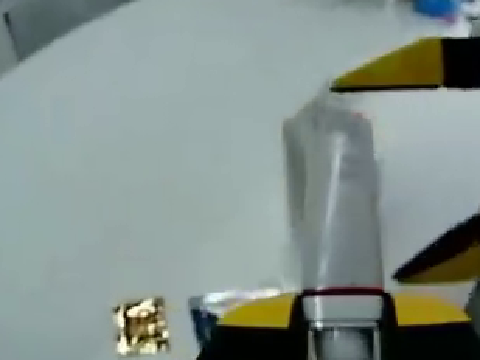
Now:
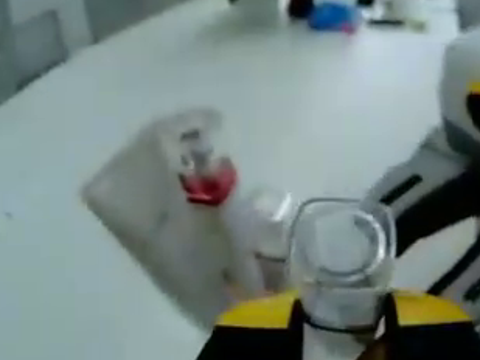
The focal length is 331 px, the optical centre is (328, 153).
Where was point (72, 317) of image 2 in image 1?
[180, 206]
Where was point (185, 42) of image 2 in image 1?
out of view
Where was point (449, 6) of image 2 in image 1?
out of view
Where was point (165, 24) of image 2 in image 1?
out of view
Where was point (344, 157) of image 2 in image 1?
[423, 134]
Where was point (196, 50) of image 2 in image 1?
[310, 5]
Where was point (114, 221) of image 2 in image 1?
[292, 144]
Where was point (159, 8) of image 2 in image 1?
out of view
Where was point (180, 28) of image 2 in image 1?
out of view
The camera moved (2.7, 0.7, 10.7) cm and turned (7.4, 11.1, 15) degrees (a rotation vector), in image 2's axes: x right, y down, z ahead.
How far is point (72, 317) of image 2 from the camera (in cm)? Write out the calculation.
Same point in image 1: (180, 206)
Lens distortion: too large to triangulate
Estimated depth ~ 21.8 cm
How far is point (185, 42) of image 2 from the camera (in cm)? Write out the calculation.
Same point in image 1: out of view, so can't triangulate
Estimated depth ~ 80.8 cm
